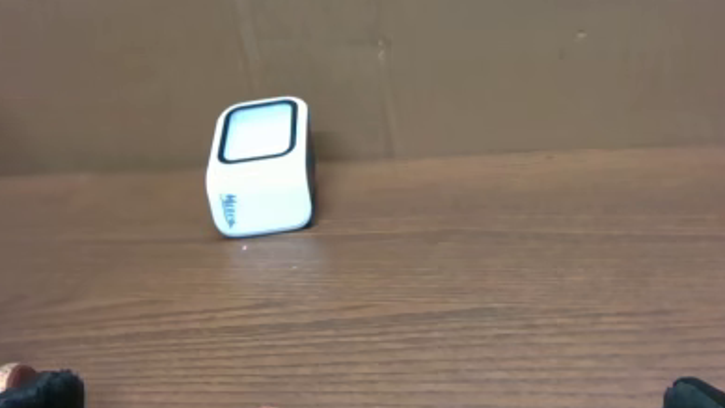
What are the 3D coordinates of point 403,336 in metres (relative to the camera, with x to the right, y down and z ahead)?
(0.026, 0.084, 0.390)

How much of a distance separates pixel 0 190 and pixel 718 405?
2.756ft

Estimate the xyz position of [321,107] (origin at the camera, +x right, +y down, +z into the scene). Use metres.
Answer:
(-0.044, -0.104, 0.646)

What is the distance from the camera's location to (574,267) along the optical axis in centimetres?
42.5

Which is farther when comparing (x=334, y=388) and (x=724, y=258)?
(x=724, y=258)

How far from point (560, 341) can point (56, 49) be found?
2.114 feet

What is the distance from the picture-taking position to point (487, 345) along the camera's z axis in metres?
0.370

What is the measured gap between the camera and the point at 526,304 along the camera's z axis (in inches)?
15.67

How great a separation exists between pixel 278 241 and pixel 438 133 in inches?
8.23

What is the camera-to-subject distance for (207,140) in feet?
2.320

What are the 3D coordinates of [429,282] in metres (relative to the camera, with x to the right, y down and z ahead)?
(0.049, 0.056, 0.437)

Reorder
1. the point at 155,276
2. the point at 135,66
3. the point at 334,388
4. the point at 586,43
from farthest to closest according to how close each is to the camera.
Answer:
the point at 135,66 → the point at 586,43 → the point at 155,276 → the point at 334,388

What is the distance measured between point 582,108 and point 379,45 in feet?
0.679

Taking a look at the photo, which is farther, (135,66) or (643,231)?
(135,66)

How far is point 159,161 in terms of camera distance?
740mm

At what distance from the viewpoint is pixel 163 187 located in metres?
0.682

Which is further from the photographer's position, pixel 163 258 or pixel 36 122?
pixel 36 122

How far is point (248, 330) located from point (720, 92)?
1.503 ft

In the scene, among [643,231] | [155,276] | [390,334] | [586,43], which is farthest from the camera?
[586,43]

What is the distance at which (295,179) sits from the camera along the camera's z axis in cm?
51.4

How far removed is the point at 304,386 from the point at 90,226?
36.2cm

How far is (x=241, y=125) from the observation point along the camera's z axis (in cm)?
56.6

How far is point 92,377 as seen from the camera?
15.87 inches
